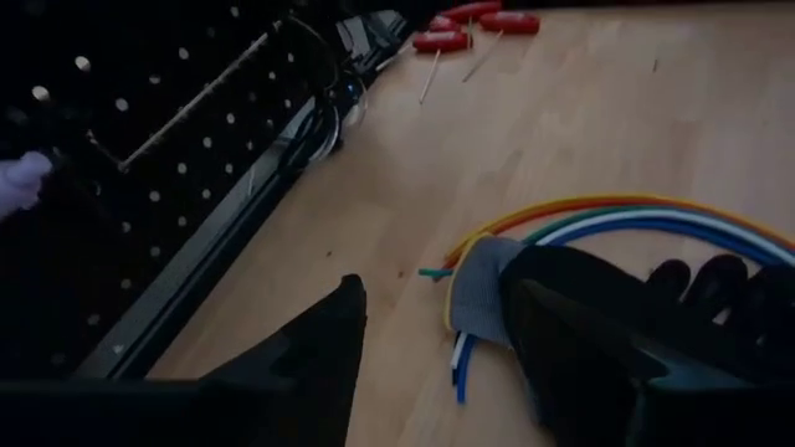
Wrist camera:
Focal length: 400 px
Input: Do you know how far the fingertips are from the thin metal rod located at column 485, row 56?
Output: The distance separating the thin metal rod located at column 485, row 56 from the fingertips is 43.7 centimetres.
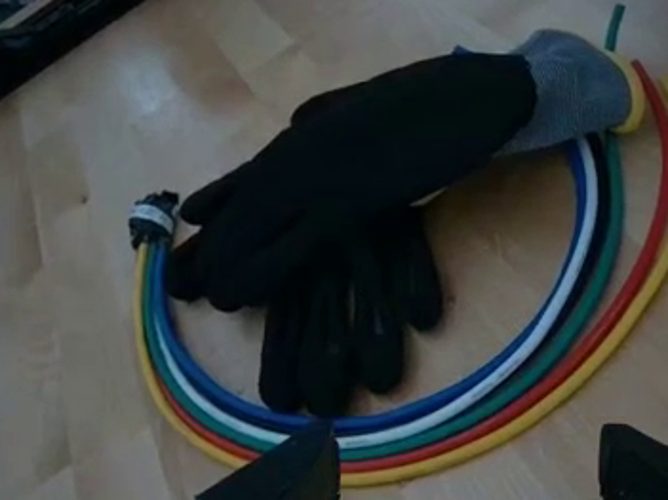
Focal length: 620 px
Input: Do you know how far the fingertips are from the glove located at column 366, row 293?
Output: The distance separating the glove located at column 366, row 293 from the fingertips is 16.1 centimetres.
